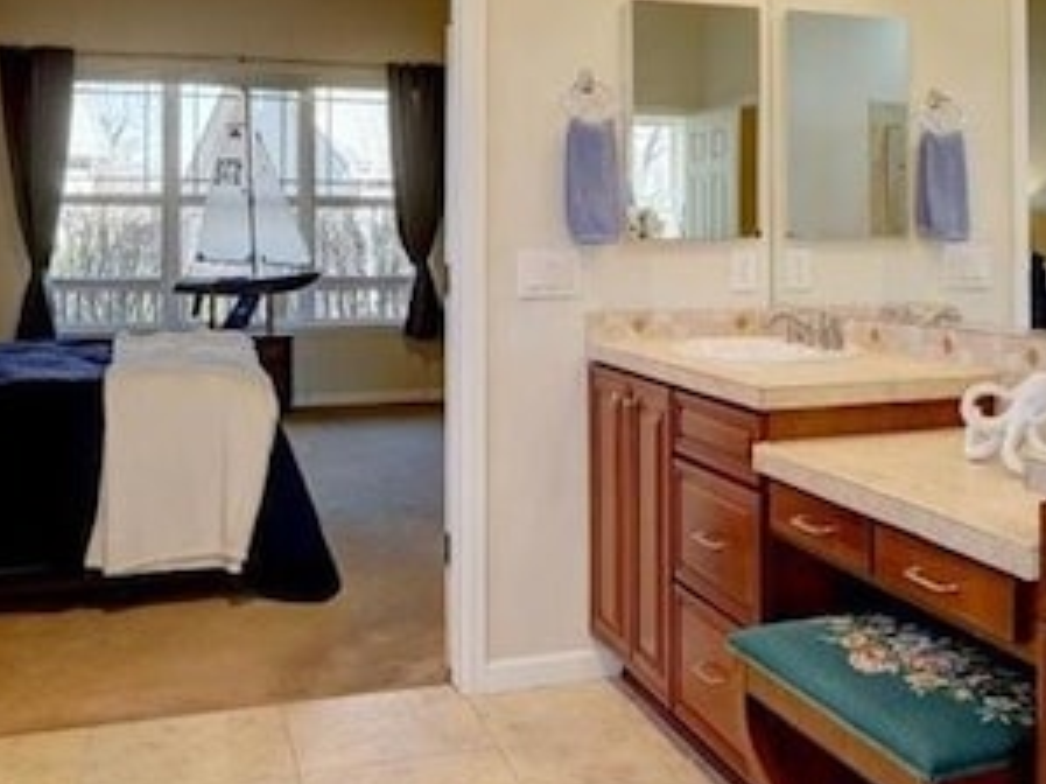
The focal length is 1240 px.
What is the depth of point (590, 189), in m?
3.269
